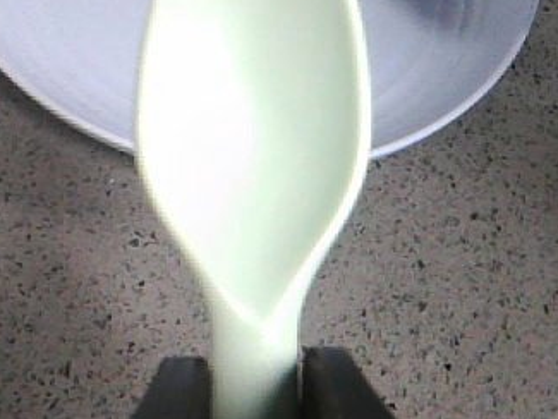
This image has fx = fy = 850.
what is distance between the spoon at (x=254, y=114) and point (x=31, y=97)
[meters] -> ~0.167 m
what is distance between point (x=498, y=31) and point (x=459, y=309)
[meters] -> ~0.104 m
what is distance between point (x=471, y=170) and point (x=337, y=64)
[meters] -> ~0.195 m
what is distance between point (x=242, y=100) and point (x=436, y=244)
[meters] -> ~0.180 m
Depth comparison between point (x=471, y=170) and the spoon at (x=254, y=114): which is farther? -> Probably point (x=471, y=170).
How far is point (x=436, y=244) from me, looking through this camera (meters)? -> Roughly 0.295 m.
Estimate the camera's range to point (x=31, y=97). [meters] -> Depth: 0.275 m.
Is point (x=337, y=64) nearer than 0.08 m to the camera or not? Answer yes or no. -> No
